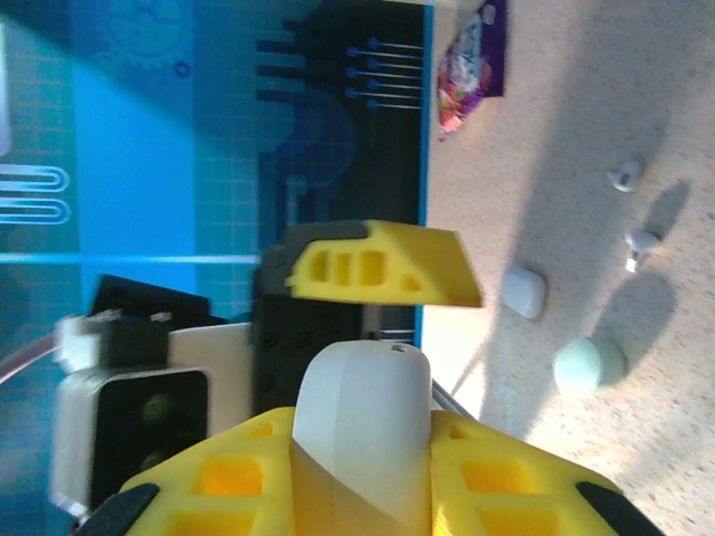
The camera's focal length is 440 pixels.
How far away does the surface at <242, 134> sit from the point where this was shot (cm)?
Close to 77.9 centimeters.
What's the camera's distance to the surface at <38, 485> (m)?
About 0.775 meters.
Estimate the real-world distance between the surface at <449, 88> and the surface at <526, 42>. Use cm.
12.6 centimeters
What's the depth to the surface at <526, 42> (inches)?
The depth is 18.0 inches.
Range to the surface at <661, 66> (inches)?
Somewhere near 11.5 inches.
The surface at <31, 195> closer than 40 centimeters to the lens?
no
